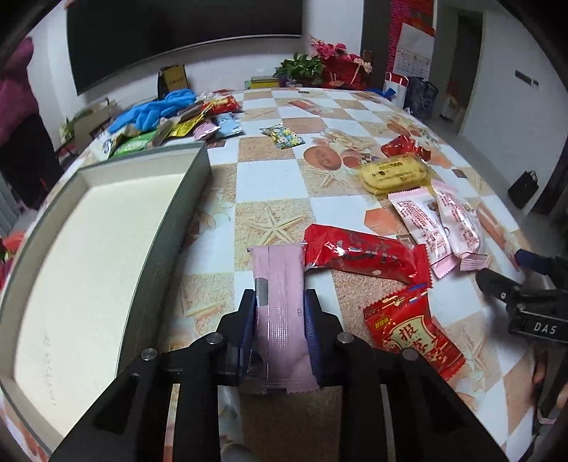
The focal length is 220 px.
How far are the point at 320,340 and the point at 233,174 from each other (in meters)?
0.17

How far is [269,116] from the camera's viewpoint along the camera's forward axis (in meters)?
0.30

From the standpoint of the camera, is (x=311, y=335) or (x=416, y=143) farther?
(x=416, y=143)

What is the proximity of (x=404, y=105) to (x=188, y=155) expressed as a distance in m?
1.69

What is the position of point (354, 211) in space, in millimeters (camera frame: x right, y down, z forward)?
(63, -25, 172)

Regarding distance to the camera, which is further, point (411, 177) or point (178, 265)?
point (411, 177)

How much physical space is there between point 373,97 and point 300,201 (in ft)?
1.51

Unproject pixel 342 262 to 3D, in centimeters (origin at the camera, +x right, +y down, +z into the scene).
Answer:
(3.9, 1.2, 12.9)

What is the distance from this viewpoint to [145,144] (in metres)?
0.26

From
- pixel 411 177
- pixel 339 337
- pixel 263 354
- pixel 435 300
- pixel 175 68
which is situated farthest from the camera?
pixel 175 68

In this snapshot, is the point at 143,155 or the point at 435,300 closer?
the point at 435,300

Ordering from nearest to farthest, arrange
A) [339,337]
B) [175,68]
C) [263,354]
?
[339,337] < [263,354] < [175,68]

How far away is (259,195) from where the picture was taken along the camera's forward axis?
185 millimetres

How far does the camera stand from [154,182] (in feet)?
0.66

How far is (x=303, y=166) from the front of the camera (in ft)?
0.70

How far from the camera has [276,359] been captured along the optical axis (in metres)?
0.10

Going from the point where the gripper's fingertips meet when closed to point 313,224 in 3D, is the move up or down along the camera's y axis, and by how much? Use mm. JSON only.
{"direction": "up", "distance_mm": 48}

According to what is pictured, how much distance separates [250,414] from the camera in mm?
86

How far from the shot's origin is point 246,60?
1.11m

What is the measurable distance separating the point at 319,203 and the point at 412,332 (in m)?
0.12

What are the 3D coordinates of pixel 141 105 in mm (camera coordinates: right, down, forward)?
(-254, -252, 284)

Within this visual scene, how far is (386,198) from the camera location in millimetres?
184

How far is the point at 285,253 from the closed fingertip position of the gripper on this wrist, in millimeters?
28

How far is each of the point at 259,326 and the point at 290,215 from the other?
0.09 m

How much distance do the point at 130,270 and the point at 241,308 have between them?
100 millimetres

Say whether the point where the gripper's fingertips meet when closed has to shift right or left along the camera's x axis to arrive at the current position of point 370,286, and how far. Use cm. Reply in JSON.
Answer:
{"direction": "right", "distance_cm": 6.0}

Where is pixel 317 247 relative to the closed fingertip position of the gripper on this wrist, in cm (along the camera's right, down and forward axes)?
(2.4, -3.2, 0.2)
